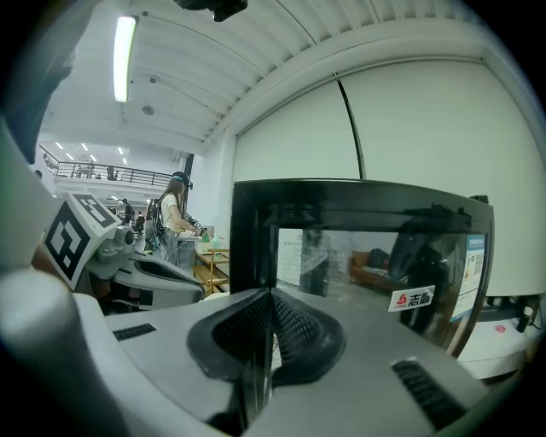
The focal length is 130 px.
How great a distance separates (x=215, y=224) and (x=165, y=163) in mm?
5659

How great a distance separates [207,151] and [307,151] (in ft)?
7.281

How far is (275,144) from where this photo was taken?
1304 mm

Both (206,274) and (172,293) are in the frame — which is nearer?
(172,293)

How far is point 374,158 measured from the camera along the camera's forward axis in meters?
0.704

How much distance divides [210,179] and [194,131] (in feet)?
3.573

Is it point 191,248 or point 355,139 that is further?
point 191,248

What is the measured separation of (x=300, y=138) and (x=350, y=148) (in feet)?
1.616

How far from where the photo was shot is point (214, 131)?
6.324 ft

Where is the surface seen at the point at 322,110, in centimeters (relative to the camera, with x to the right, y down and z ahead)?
(46.0, -103.0, 93.5)

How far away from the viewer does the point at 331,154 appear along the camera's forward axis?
0.905 metres

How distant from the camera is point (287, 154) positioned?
3.914 feet

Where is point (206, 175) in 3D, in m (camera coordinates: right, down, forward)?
(-1.226, -0.864, 2.189)

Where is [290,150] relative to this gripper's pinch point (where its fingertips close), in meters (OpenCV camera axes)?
(0.185, -0.753, 1.067)

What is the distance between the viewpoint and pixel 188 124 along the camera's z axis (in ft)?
5.753

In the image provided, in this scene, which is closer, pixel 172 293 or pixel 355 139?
pixel 172 293

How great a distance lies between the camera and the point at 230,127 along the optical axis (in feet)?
5.591

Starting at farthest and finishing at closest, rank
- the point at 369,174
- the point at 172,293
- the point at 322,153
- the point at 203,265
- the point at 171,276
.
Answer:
1. the point at 203,265
2. the point at 322,153
3. the point at 369,174
4. the point at 171,276
5. the point at 172,293

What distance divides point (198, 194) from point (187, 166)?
3.470 metres

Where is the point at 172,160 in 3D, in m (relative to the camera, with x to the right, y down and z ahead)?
(-4.674, -2.888, 4.832)

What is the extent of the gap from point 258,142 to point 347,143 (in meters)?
1.124

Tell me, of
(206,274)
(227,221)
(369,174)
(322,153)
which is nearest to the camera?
(369,174)

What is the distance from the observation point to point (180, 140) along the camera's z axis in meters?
1.999

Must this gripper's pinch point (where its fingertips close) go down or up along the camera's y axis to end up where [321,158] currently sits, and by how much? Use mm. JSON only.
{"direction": "up", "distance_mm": 574}

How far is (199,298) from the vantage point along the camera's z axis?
12.9 centimetres

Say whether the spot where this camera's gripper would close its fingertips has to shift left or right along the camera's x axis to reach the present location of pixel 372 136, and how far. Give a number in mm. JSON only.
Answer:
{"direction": "right", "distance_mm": 732}

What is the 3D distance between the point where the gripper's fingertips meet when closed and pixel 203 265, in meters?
1.856
